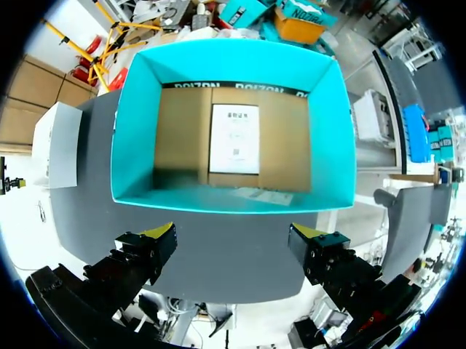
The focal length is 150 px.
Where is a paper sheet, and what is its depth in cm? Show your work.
Location: (234, 139)
Endpoints: (233, 173), (236, 104)
Apparent size = sqrt((236 - 233)**2 + (173 - 104)**2) = 69 px
True size ~ 16.4 cm
Depth = focal length * true size / apparent size = 150 * 16.4 / 69 = 35.7 cm
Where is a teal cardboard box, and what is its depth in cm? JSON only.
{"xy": [135, 123], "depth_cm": 24.7}
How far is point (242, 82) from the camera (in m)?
0.316
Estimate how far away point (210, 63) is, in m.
0.256
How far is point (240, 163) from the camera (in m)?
0.346
